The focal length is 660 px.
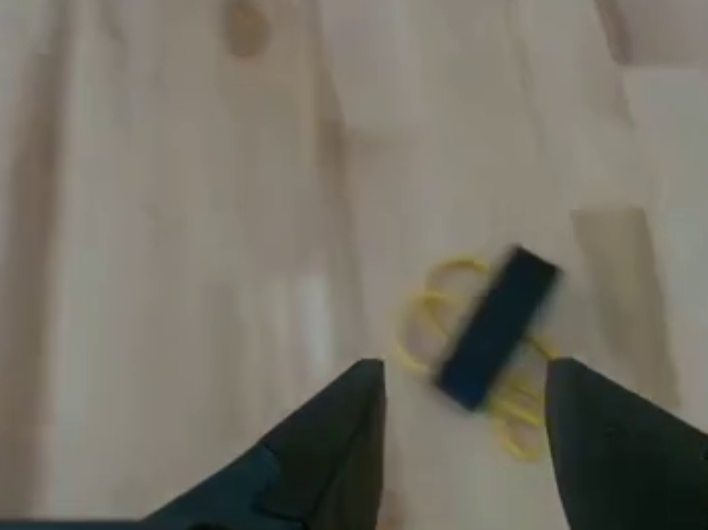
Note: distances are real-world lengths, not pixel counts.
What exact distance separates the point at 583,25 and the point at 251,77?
5.81 inches

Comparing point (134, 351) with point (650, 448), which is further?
point (134, 351)

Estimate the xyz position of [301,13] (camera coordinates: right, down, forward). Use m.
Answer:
(-0.021, -0.103, 0.273)

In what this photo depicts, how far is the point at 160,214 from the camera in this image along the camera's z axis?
23.0cm

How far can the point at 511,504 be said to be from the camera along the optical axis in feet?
0.65

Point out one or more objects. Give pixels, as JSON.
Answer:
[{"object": "thick flat black band", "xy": [491, 325]}]

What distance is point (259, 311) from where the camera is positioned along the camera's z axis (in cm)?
21.8

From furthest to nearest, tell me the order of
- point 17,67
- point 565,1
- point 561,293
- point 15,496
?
point 565,1 > point 17,67 > point 561,293 > point 15,496

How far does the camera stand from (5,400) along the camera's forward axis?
201mm

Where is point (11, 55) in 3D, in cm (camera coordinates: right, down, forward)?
(-12.5, -7.7, 25.2)

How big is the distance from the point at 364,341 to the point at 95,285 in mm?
88

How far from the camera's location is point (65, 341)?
21.0 cm

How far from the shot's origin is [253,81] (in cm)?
25.6

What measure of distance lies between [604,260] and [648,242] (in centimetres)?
2.1

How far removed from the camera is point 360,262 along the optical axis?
0.747 ft

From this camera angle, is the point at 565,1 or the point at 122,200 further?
the point at 565,1

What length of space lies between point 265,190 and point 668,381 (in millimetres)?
157

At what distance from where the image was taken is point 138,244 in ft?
0.74
